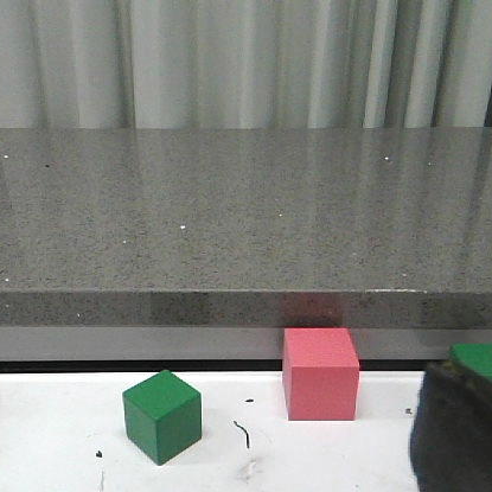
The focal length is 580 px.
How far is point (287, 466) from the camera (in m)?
0.476
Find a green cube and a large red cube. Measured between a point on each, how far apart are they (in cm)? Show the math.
Green cube: at (161, 406), depth ~ 47.1 cm
Large red cube: at (321, 364), depth ~ 49.9 cm
Offset across the image ~ 13.7 cm
Depth offset = 49.9 - 47.1 = 2.8 cm
Total distance = sqrt(offset across the image**2 + depth offset**2) = sqrt(13.7**2 + 2.8**2) = 14.0 cm
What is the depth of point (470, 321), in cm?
55.8
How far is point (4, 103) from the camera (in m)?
1.091
